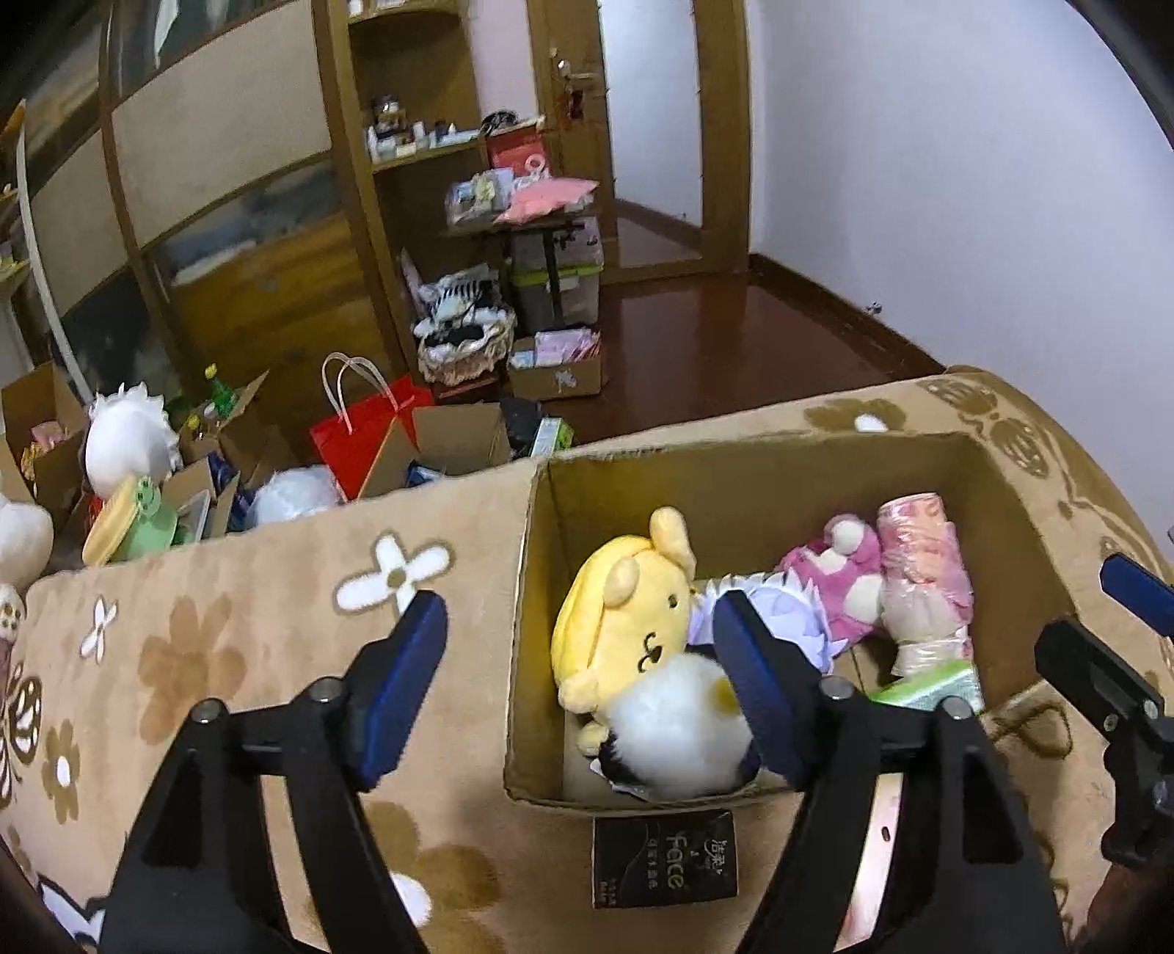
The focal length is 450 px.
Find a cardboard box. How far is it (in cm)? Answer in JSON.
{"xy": [462, 439], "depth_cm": 75.4}
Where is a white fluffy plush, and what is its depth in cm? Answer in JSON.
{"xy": [687, 750], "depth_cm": 13.4}
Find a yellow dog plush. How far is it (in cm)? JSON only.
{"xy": [625, 607], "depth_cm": 18.4}
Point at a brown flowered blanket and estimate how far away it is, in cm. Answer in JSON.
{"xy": [246, 617], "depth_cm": 26.8}
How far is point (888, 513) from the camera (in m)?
0.201
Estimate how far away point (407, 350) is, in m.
1.132
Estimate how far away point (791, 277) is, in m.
1.691
